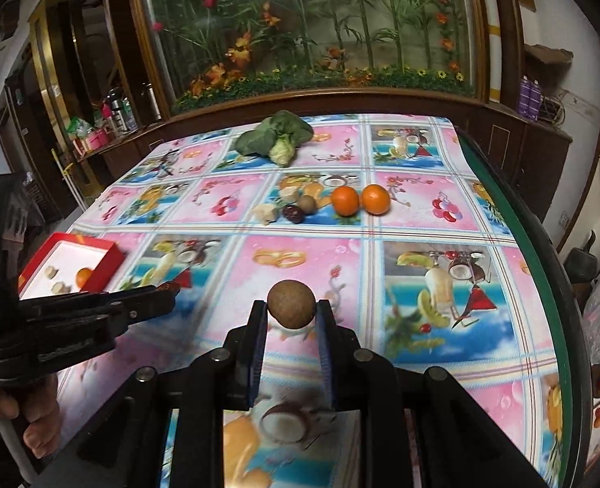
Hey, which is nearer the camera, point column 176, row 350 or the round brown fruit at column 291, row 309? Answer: round brown fruit at column 291, row 309
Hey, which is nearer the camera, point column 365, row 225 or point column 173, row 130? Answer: point column 365, row 225
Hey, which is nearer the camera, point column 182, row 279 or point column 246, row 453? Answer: point column 246, row 453
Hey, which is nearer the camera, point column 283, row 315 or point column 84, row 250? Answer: point column 283, row 315
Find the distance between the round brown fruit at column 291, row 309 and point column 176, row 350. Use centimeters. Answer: 12.7
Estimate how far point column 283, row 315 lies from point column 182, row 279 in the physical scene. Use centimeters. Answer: 16.0
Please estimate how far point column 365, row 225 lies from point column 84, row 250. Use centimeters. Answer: 41.0
